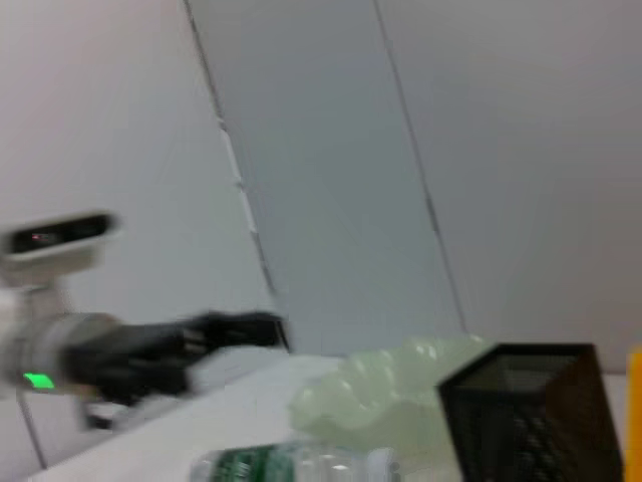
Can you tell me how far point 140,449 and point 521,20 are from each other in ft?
2.183

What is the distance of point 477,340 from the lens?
635 millimetres

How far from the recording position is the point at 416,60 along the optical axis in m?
0.679

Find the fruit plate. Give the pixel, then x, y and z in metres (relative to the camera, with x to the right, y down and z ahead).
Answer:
[401, 386], at (0.082, 0.158, 0.672)

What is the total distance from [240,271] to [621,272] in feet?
2.003

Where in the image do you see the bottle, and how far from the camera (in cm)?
[302,467], 47.0 cm

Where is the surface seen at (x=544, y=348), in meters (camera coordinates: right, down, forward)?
(0.140, 0.069, 0.396)

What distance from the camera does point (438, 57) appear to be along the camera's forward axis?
0.655 m

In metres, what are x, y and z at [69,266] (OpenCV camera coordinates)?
(-0.187, 0.017, 0.445)

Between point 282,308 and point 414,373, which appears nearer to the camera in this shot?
point 414,373

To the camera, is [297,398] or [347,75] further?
[347,75]

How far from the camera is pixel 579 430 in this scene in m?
0.346

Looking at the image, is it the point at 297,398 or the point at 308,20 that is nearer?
the point at 297,398

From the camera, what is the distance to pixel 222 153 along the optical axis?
3.323 feet

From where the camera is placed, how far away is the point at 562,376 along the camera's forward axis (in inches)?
13.43

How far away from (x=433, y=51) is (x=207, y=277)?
51.8 cm

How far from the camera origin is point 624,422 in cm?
49.8

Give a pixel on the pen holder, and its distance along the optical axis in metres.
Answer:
[522,416], 0.337 metres

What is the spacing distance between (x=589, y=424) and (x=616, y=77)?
31.3 cm

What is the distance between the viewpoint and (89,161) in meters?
0.908
